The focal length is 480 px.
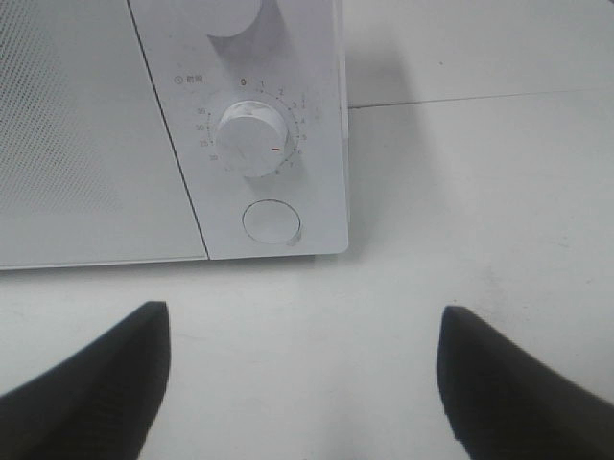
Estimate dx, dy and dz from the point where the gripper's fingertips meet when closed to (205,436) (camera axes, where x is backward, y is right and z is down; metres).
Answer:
(-0.119, -0.051, 0.080)

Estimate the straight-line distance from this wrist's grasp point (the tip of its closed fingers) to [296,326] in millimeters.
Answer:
173

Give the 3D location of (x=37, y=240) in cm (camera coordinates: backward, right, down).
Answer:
(-31.2, -17.4, 1.8)

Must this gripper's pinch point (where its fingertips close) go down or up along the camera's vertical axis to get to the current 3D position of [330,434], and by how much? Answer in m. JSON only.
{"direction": "down", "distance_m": 0.076}

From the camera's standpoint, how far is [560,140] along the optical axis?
0.411 meters

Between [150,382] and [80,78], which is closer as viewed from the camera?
[150,382]

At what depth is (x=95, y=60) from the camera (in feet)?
0.778

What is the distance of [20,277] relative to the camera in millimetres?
341

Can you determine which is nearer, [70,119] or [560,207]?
[70,119]

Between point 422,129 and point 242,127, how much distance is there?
256 millimetres

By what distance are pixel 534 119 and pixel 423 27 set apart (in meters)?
0.289

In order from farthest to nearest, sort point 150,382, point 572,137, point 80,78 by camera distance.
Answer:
point 572,137 > point 80,78 > point 150,382

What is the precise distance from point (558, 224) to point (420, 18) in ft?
1.537

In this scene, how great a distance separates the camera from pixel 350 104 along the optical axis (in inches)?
19.85

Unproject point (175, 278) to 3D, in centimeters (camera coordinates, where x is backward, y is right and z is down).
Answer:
(-33.1, -9.1, 4.5)

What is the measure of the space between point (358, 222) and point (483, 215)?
0.089m

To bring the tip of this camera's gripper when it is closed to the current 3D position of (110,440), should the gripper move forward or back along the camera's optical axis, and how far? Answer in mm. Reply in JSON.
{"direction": "back", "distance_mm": 35}

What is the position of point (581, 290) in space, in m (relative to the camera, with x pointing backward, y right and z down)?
(-0.283, 0.160, 0.046)

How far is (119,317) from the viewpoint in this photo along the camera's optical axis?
30.6 cm

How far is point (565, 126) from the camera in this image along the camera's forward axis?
42.7cm

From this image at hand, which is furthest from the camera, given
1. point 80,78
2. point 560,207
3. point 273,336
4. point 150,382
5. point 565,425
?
point 560,207

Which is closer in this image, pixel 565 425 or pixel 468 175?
pixel 565 425

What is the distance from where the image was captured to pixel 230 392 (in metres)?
0.258

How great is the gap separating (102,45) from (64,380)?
0.197 meters

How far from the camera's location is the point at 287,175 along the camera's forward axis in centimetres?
27.3

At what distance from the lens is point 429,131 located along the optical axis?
445 mm

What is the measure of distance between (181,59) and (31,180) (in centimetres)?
12.5
